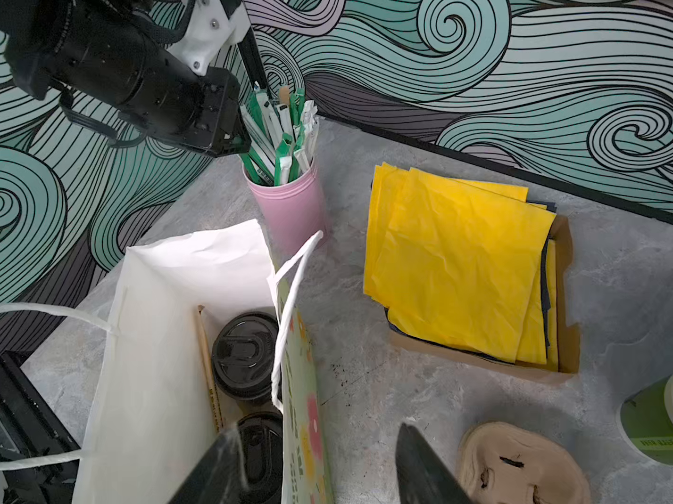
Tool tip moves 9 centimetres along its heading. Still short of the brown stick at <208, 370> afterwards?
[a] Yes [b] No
a

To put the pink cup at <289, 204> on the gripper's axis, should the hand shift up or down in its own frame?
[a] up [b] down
b

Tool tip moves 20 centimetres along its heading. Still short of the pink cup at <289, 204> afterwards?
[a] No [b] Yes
b

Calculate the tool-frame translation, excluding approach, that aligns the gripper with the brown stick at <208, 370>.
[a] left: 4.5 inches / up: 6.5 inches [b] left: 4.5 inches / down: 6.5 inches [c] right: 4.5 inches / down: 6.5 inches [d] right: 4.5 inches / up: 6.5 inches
b

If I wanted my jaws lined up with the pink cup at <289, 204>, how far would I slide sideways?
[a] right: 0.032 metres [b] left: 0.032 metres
b

